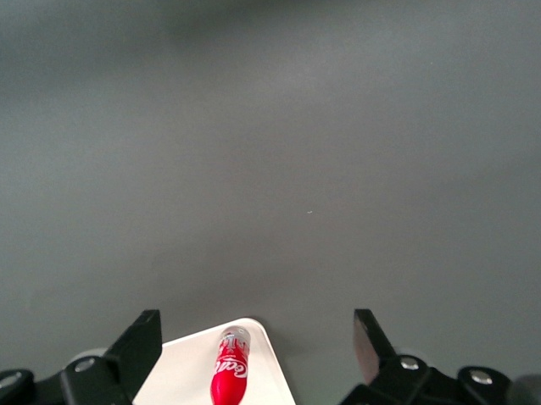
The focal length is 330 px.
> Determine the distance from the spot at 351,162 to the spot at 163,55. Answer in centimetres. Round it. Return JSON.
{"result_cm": 31}
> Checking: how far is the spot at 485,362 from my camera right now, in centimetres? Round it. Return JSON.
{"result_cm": 58}
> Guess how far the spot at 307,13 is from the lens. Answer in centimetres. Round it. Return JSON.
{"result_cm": 45}
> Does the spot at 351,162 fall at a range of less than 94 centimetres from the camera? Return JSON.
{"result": true}
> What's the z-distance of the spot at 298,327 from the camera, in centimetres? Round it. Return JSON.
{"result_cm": 55}
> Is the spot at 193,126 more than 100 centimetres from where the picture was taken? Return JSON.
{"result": false}
